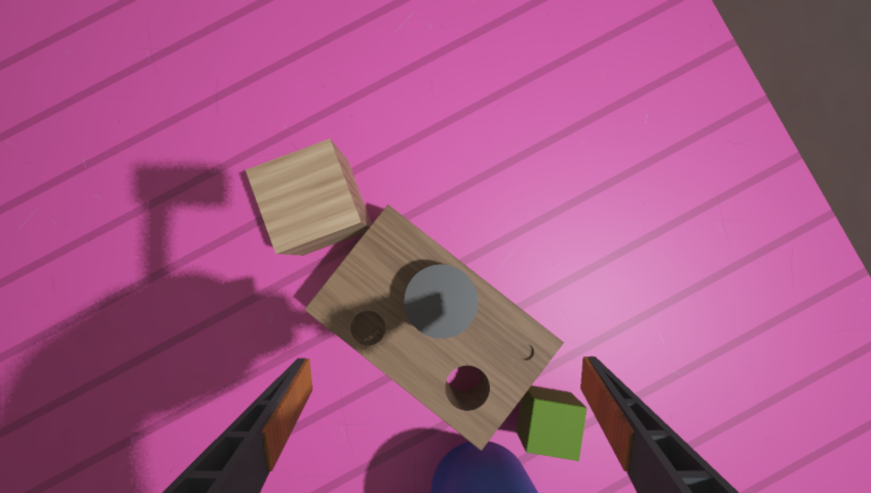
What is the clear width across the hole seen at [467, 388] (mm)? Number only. 29
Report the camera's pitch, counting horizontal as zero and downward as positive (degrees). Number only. 88
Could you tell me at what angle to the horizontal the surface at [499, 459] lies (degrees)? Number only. 87
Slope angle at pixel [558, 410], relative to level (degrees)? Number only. 0
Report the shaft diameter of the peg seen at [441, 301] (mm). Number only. 44
